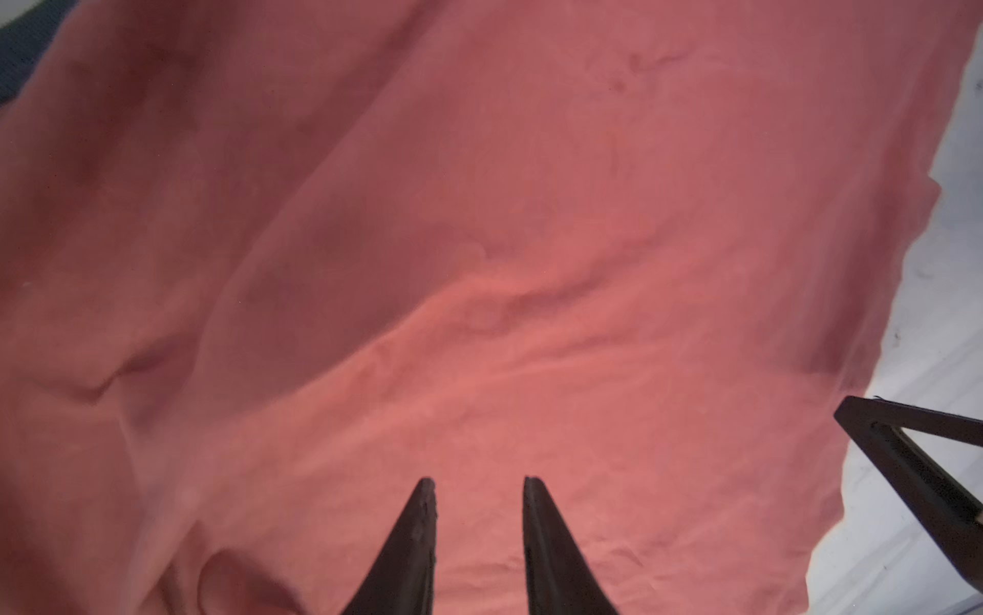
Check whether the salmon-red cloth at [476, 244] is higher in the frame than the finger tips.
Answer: yes
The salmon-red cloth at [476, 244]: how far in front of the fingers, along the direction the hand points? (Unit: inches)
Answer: 3.5
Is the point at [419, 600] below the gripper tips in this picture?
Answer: yes
